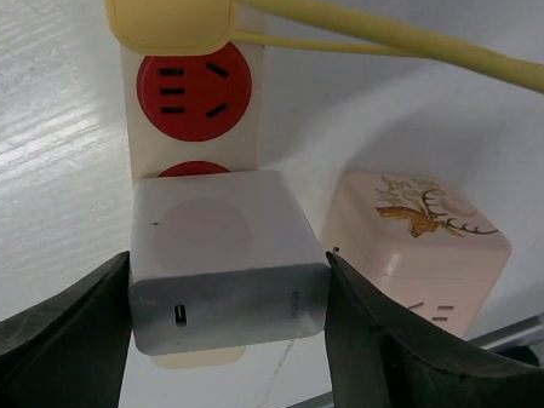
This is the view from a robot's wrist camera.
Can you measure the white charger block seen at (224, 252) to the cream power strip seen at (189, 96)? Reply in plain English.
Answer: Best guess: 5.4 centimeters.
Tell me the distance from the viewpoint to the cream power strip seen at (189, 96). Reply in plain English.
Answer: About 15.3 centimeters.
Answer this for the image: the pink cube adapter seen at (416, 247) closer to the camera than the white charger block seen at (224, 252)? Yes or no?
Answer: no
